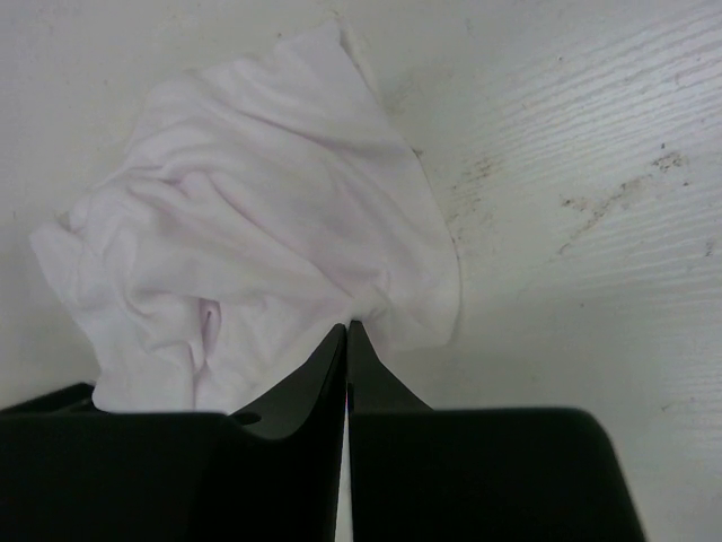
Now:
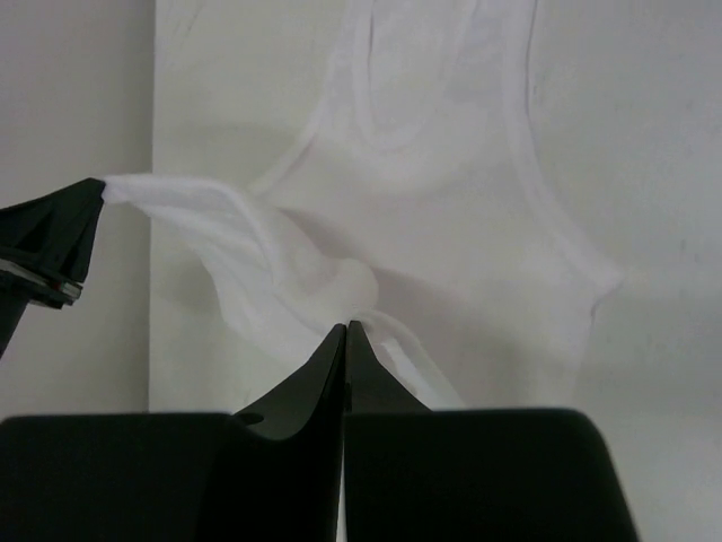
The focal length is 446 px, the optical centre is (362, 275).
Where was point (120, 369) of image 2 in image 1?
out of view
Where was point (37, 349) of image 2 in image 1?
out of view
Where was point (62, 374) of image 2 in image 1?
out of view
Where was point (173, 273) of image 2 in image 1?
out of view
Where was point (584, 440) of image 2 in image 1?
on the gripper
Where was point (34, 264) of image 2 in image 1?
out of view
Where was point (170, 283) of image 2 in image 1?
out of view
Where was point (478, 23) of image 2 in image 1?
out of view
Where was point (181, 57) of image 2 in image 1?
out of view
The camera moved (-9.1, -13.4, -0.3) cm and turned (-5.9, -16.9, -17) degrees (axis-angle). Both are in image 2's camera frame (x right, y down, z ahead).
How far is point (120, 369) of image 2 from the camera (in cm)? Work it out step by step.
Match in image 1: out of view, so can't triangulate
Estimated depth ≈ 72.0 cm
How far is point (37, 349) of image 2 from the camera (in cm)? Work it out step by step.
Match in image 1: out of view, so can't triangulate
Estimated depth ≈ 63.5 cm
